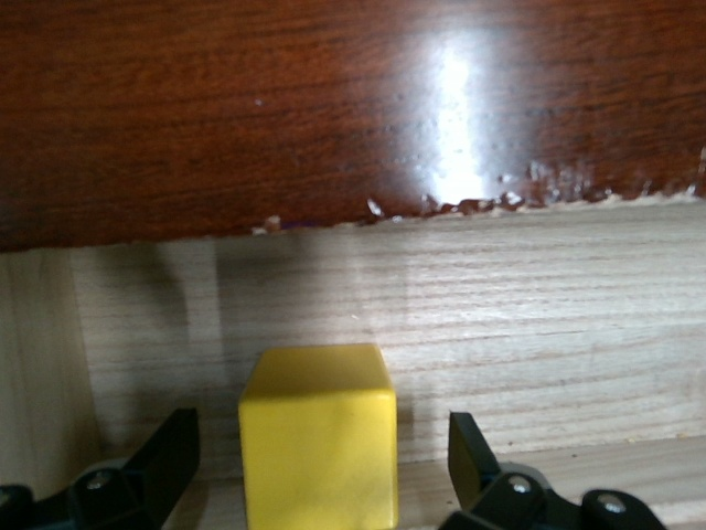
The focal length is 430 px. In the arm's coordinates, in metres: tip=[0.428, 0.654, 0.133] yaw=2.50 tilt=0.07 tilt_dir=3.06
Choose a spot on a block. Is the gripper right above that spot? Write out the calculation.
Block: at (321, 436)
Going straight down, the gripper lands at: (327, 422)
Gap right in the image: about -0.002 m
Gap up in the image: about 0.010 m, ignoring height (the point only appears below the landing spot because of the viewpoint)
Image right, in the arm's axes = (cos(yaw), sin(yaw)) = (cos(2.50), sin(2.50)) = (-0.801, 0.598)
Image up, in the arm's axes = (-sin(yaw), cos(yaw)) = (-0.598, -0.801)
Move = gap right * image right + gap up * image up = -0.002 * (-0.801, 0.598) + 0.010 * (-0.598, -0.801) = (-0.004, -0.009) m
Goal = tip + move = (0.428, 0.654) + (-0.004, -0.009) = (0.424, 0.645) m
Length of the move = sqrt((-0.004)^2 + (-0.009)^2) = 0.010 m
Lined up (within 0.02 m)? 0.010 < 0.02, so yes
